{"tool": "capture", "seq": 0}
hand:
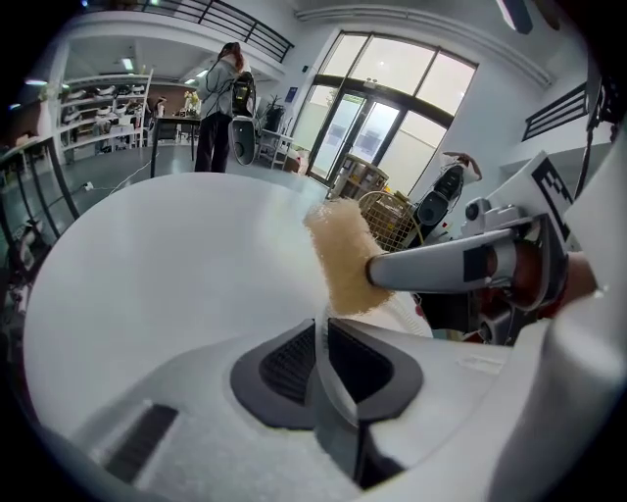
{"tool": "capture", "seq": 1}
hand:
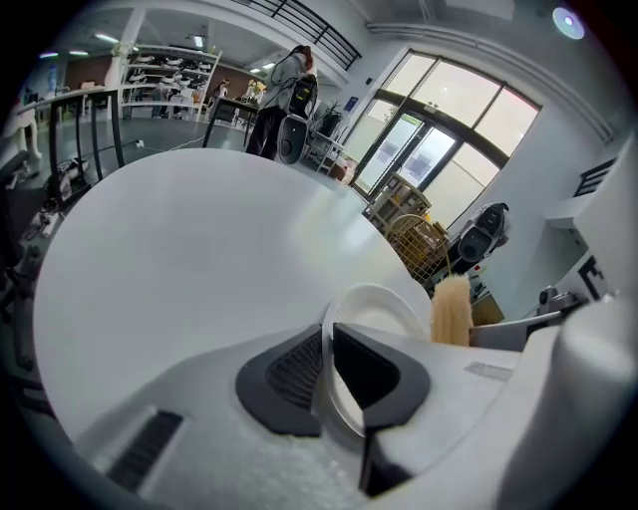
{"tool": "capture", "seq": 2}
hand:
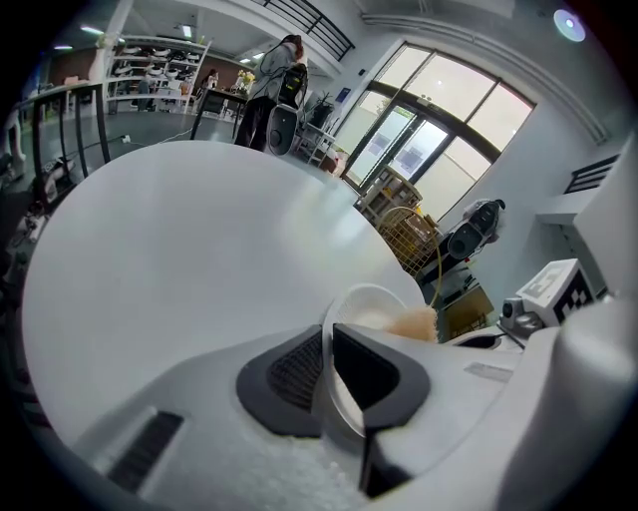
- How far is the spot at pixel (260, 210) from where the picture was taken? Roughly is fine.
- 0.2 m
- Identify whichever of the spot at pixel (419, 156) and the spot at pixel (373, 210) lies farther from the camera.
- the spot at pixel (419, 156)
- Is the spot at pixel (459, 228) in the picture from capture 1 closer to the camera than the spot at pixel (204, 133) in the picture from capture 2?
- no
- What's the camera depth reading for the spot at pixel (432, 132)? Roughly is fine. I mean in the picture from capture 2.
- 2.3 m
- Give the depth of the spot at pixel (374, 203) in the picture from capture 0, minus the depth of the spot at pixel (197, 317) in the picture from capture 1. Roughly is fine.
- 2.3 m
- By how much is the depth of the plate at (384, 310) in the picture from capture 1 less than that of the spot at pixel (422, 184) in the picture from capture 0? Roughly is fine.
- 2.3 m
